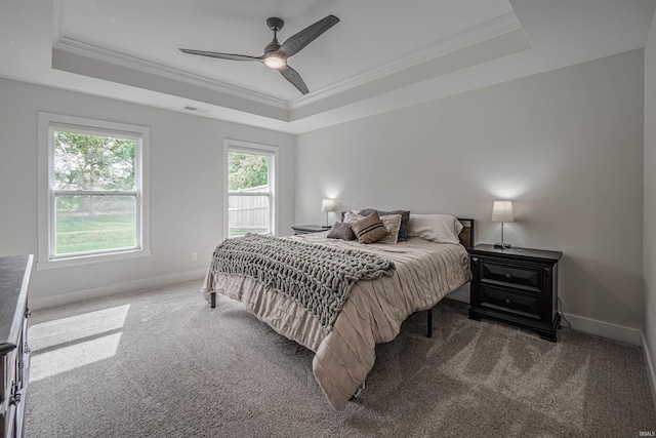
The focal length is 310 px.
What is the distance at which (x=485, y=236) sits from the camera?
3.53m

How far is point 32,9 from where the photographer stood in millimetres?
2084

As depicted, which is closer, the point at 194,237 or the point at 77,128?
the point at 77,128

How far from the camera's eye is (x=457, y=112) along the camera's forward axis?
3693 mm

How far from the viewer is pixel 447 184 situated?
151 inches

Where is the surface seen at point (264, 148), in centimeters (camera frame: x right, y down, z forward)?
(-111, -125, 543)

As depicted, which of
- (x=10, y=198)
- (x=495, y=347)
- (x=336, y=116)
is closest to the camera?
(x=495, y=347)

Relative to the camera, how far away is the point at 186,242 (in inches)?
180

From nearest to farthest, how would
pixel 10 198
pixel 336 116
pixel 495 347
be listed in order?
pixel 495 347 < pixel 10 198 < pixel 336 116

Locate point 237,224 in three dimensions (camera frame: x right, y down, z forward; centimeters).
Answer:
(-155, 9, 527)

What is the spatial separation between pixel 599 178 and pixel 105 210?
5.41 metres

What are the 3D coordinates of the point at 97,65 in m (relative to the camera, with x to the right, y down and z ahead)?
(-2.37, -1.59, 3.17)

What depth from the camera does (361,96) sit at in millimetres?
3877

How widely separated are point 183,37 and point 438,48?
2465 mm

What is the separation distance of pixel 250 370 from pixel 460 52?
3.37m

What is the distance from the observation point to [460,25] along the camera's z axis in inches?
106

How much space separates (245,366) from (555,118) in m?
3.57

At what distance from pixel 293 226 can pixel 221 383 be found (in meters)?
3.78

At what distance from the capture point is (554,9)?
6.70 feet

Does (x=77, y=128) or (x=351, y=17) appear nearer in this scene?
(x=351, y=17)

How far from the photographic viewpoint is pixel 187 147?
4.49 m

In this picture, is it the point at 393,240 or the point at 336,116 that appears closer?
the point at 393,240

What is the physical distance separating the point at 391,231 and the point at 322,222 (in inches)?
80.1
